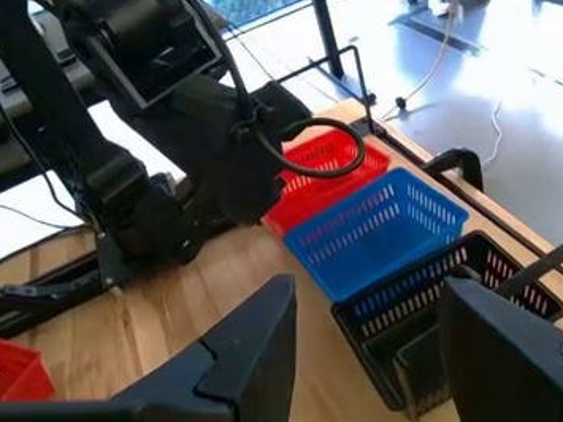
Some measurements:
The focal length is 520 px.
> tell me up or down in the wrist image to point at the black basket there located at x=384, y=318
Move the hand down.
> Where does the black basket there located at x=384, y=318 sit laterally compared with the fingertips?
Roughly 43 mm to the right for the black basket there located at x=384, y=318.
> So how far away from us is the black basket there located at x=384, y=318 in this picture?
I'd say 459 mm.
